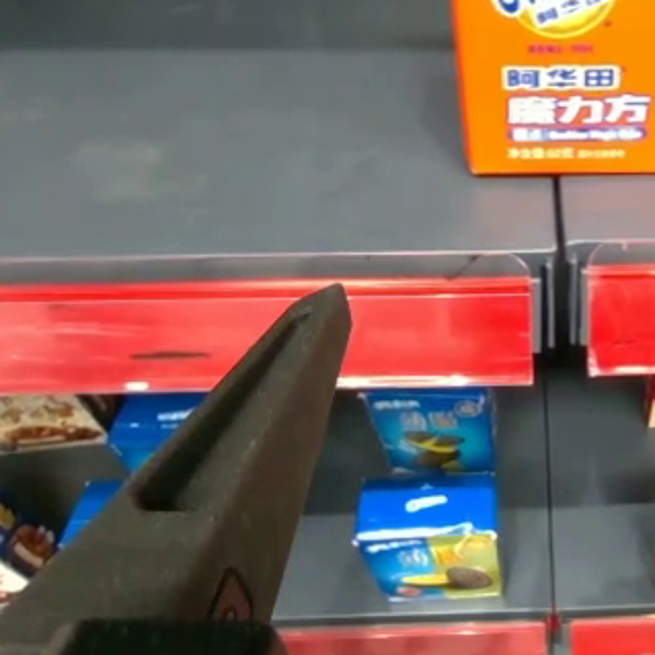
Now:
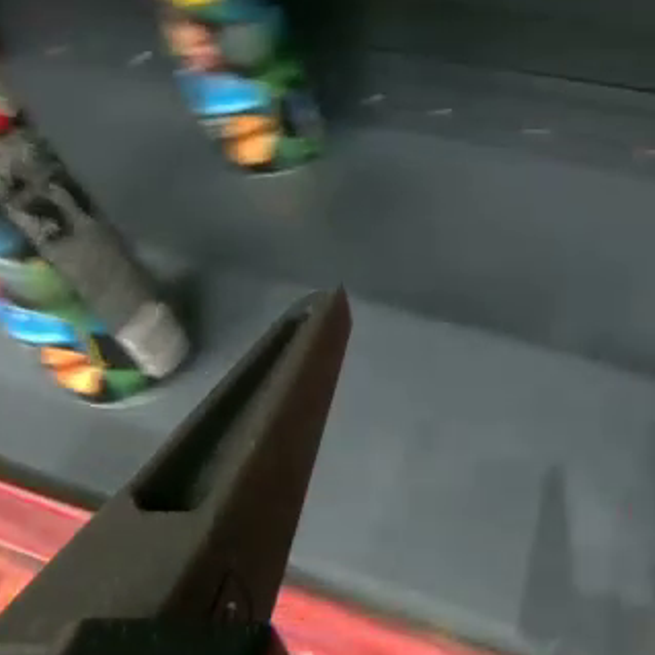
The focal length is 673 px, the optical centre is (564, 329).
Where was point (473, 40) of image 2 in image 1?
out of view
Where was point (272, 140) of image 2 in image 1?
out of view
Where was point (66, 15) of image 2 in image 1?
out of view
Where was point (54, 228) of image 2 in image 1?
out of view
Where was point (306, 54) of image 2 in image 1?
out of view
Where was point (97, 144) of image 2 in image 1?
out of view
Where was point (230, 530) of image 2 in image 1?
on the gripper
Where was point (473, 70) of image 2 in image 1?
out of view
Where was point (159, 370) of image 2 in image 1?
out of view
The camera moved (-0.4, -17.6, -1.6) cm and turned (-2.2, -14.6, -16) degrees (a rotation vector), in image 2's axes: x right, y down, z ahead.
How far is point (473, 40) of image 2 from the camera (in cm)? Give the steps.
Same point in image 1: out of view, so can't triangulate
Depth ≈ 41.5 cm
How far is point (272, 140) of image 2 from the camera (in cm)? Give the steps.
Same point in image 1: out of view, so can't triangulate
Depth ≈ 41.5 cm
